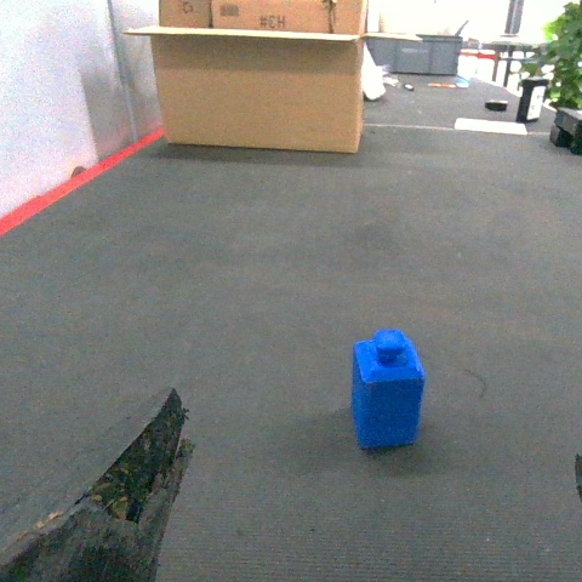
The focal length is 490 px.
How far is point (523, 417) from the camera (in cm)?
40.7
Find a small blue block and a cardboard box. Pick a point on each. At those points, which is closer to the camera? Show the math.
Small blue block: pixel (388, 376), depth ≈ 34.0 cm
Cardboard box: pixel (346, 18), depth ≈ 101.3 cm
Compare the depths: 34.0 < 101.3
Closer: small blue block
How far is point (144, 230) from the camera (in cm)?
71.5
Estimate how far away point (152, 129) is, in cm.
127.5
